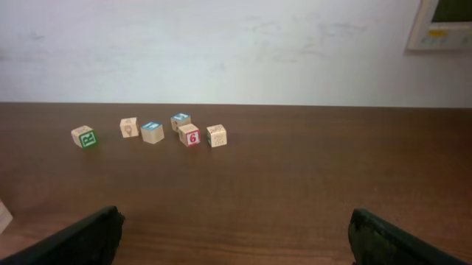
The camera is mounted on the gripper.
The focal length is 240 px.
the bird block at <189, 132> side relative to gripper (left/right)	Left.
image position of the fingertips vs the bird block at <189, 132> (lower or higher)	Lower.
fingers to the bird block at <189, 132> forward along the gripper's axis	13.1 inches.
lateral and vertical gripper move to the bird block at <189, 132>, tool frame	Left 3.4 inches; down 4.5 inches.
